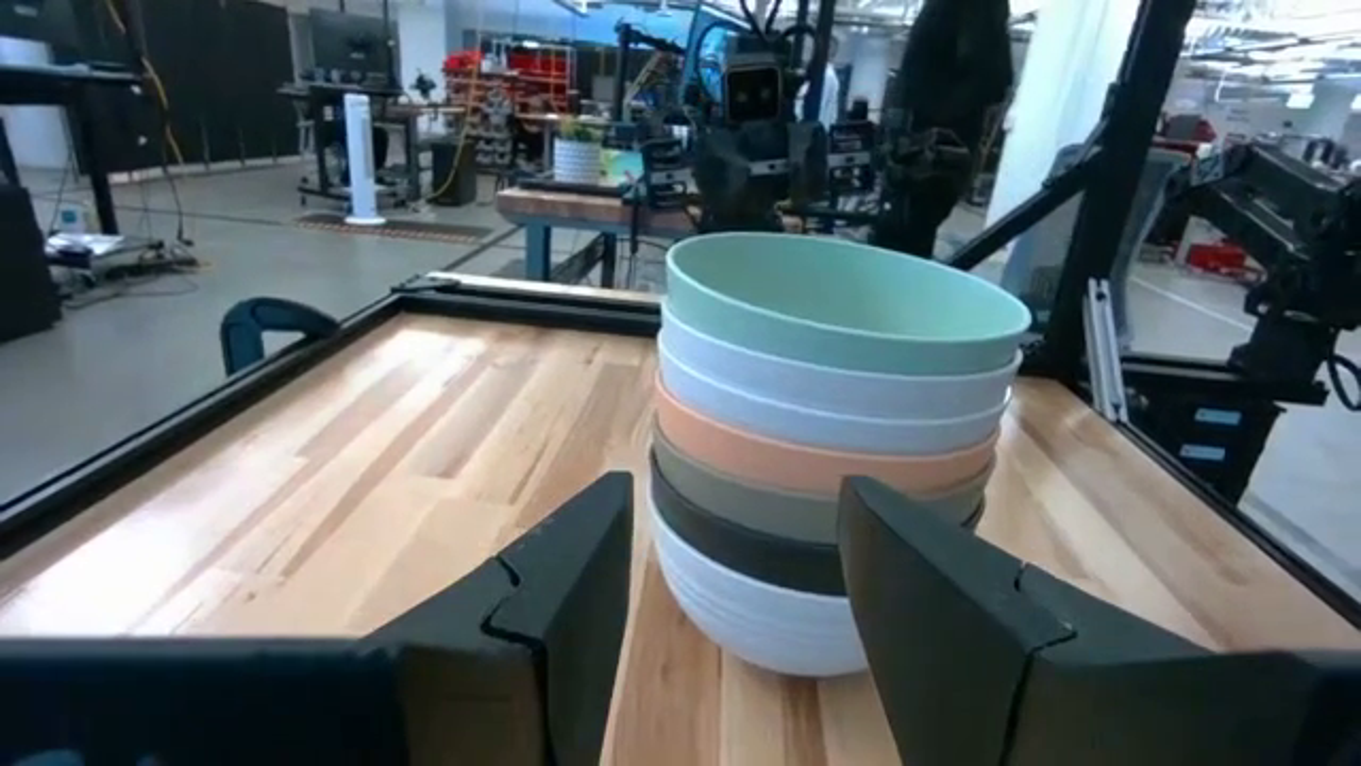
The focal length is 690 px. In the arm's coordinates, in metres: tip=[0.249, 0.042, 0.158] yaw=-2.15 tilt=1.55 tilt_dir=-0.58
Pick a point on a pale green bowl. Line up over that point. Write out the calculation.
Pale green bowl: pixel (845, 303)
Going straight down, the gripper lands: below the image
Error right in the image ≈ 0.072 m
Error up in the image ≈ 0.253 m
Image right, in the arm's axes = (cos(yaw), sin(yaw)) = (cos(-2.15), sin(-2.15)) = (-0.547, -0.837)
Image up, in the arm's axes = (-sin(yaw), cos(yaw)) = (0.837, -0.547)
Move = error right × image right + error up × image up = 0.072 × (-0.547, -0.837) + 0.253 × (0.837, -0.547) = (0.172, -0.199) m
Target = tip + move = (0.249, 0.042) + (0.172, -0.199) = (0.421, -0.157) m
Length of the move = √(0.172² + (-0.199)²) = 0.263 m
Lined up already (within 0.02 m)? 0.263 ≥ 0.02, so no
